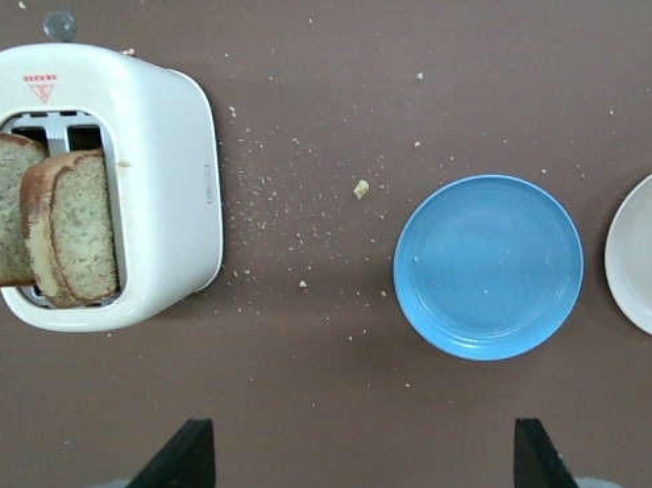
How would you describe where the blue plate seen at x=489, y=258 is, relative to the fingers, on all three gripper axes, in centimeters? Return JSON. Count right and down and forward as positive.
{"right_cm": 10.7, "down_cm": -0.6, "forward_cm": 38.6}
Does the bread slice seen at x=3, y=155 appear on the left or right relative to the tool tip? Return JSON.
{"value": "left"}
What's the remaining forward stroke to the bread slice seen at x=3, y=155, in centimeters? Return JSON.
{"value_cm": 19.8}
